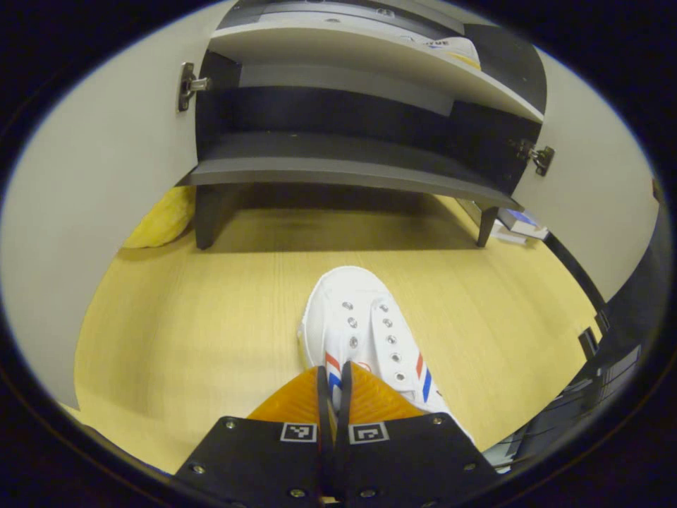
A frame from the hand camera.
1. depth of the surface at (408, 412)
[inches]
2.8
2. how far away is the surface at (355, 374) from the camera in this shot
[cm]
11.1
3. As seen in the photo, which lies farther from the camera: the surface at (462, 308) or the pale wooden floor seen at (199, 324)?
surface at (462, 308)
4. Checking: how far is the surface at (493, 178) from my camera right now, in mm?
274
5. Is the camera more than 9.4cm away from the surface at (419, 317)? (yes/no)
yes
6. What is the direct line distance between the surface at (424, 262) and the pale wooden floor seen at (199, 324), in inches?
9.7
